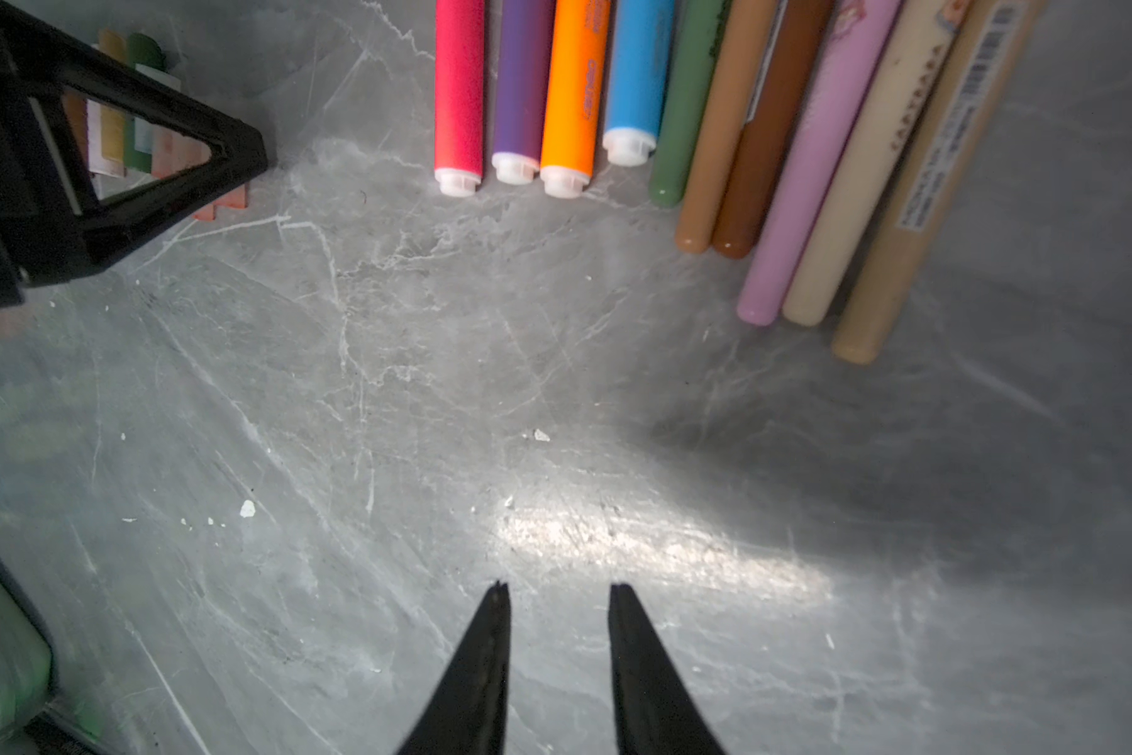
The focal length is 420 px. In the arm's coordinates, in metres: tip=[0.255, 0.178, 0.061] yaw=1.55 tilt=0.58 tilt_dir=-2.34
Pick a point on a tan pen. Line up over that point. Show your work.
Tan pen: at (995, 33)
Going straight down, the gripper lands at: (617, 513)
Offset right in the picture ≈ 0.083 m
Offset up in the picture ≈ 0.116 m
Picture right, in the arm's axes = (cos(yaw), sin(yaw)) = (cos(1.55), sin(1.55)) = (0.021, 1.000)
Picture up, in the arm's axes = (-sin(yaw), cos(yaw)) = (-1.000, 0.021)
Move = offset right × picture right + offset up × picture up = 0.083 × (0.021, 1.000) + 0.116 × (-1.000, 0.021) = (-0.114, 0.085) m
Goal = tip + move = (0.255, 0.178) + (-0.114, 0.085) = (0.141, 0.263) m
Distance to move = √((-0.114)² + 0.085²) = 0.142 m
Already lined up (within 0.02 m)? 0.142 ≥ 0.02, so no
